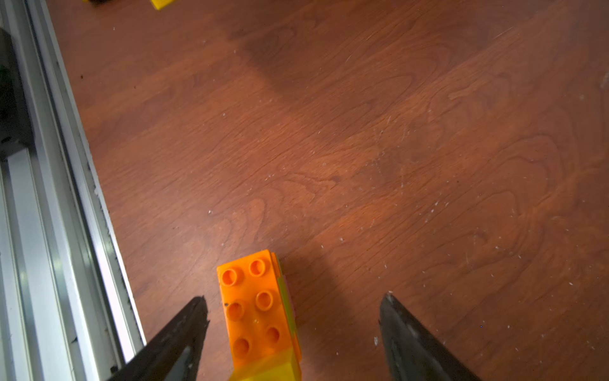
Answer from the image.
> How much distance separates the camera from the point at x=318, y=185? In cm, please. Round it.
20
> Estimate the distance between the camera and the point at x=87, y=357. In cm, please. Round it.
17
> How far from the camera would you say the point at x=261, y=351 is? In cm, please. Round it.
11
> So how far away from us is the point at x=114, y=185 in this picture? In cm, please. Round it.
21
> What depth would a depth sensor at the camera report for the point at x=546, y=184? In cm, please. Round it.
19
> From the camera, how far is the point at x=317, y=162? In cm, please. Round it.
20
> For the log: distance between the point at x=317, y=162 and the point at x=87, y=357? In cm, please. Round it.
24
